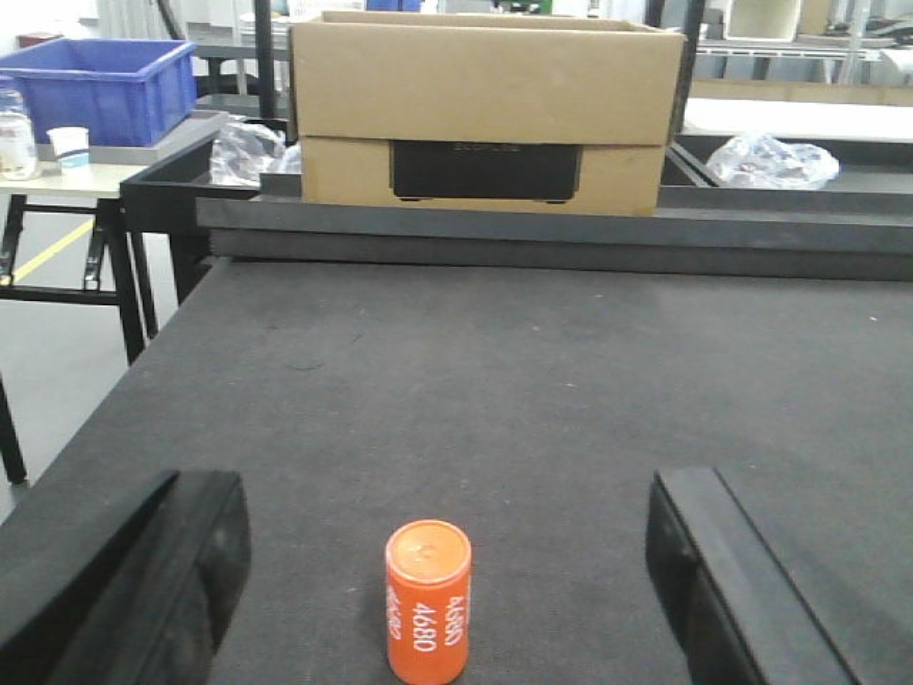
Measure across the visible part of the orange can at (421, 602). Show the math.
Physical size: about 4.2 cm
Edge pixels: (387, 602), (468, 602)
Size in pixels = 468 - 387 = 81 px
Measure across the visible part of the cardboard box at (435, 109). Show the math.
Physical size: about 44.5 cm
Edge pixels: (298, 105), (668, 118)
Size in pixels = sqrt((668 - 298)^2 + (118 - 105)^2) = 370 px
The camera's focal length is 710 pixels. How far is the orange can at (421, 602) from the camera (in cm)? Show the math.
Distance = focal length * physical size / size in pixels = 710 * 4.2 / 81 = 36.8 cm
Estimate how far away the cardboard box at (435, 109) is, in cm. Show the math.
Distance = focal length * physical size / size in pixels = 710 * 44.5 / 370 = 85.4 cm
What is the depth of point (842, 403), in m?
0.66
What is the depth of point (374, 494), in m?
0.53
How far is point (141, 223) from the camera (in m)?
1.29
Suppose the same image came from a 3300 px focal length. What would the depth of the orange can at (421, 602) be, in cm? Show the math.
Distance = focal length * physical size / size in pixels = 3300 * 4.2 / 81 = 171.1 cm
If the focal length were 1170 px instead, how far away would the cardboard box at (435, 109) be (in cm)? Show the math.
Distance = focal length * physical size / size in pixels = 1170 * 44.5 / 370 = 140.7 cm
